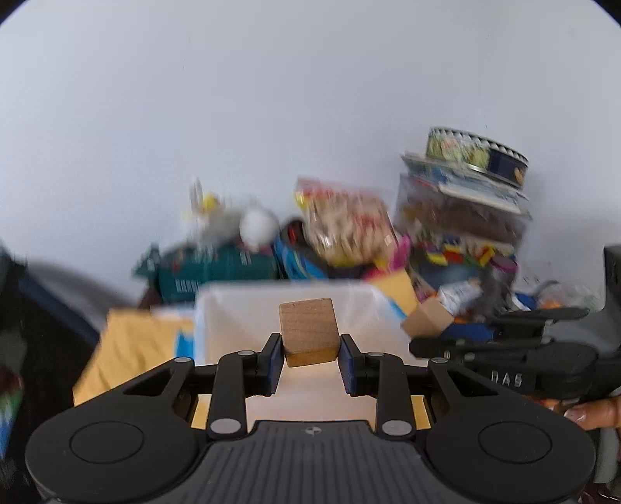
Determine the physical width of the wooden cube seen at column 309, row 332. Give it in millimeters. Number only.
28

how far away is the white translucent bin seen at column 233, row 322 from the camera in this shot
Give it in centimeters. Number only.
41.1

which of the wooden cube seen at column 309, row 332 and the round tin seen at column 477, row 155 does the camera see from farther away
round tin

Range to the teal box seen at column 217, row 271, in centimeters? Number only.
59.8

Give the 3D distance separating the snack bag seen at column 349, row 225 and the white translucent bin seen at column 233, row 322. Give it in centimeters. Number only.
36.4

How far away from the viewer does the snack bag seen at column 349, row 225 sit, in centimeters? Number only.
65.0

